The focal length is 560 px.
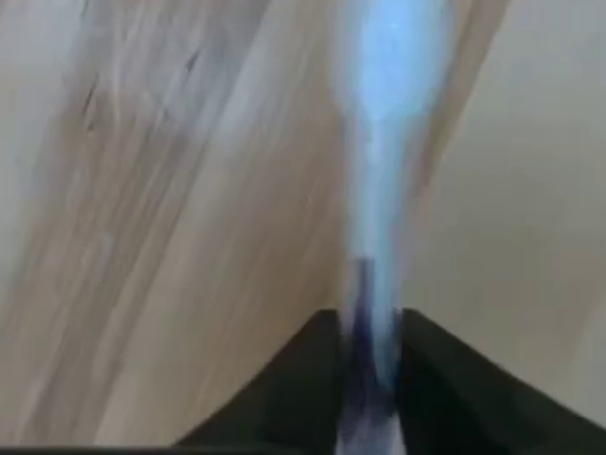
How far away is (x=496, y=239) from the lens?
0.118m

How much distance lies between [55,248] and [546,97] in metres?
0.110

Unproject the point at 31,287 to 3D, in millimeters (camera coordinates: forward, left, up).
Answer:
(123, 59, -13)

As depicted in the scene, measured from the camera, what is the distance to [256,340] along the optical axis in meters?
0.122

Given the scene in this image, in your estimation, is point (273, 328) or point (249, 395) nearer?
point (249, 395)

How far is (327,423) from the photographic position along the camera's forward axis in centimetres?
7.2

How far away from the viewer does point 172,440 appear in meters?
0.127

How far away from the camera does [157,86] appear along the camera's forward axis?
0.387 ft

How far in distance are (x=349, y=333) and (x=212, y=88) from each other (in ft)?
0.192

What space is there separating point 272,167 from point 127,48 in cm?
3.9

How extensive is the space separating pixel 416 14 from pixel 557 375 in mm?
83

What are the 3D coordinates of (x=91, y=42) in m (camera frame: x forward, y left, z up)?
(0.117, 0.044, 0.039)

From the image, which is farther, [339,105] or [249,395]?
[339,105]

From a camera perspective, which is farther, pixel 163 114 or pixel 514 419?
pixel 163 114

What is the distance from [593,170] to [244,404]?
0.297ft

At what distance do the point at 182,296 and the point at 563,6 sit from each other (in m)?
0.101

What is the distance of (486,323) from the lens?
0.120 meters

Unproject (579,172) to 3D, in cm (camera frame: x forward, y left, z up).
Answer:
(11.6, -5.9, 1.2)

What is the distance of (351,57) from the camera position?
0.373 feet

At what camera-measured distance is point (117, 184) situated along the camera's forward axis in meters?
0.120

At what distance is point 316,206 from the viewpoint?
11.8 cm
